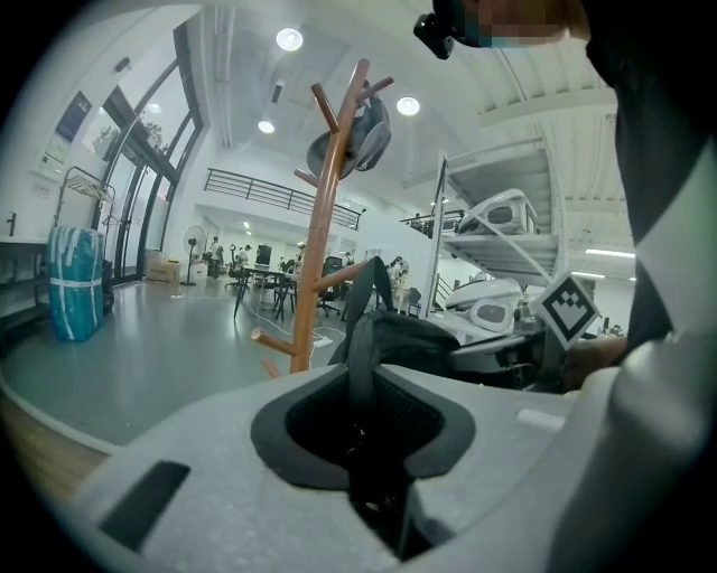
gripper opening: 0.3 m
dist the rack at (318, 234) to the point at (346, 140)?
Approximately 187 millimeters

Checking: how far is the rack at (318, 234) from my camera right now?
Approximately 250 millimeters

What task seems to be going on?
A gripper seems to be handling a black strapped item at a wooden coat stand.

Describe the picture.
A fisheye view from a gripper shows a wooden coat stand with dark items hanging on it, in a bright white room with a grey floor, metal shelves, and people and tables in the background.

Checking: how far is the point at (356, 148) from my camera right now?
Approximately 255 millimeters

Camera distance of the point at (483, 366)?
Approximately 147 millimeters

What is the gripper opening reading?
0.3 m

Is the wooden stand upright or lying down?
Upright

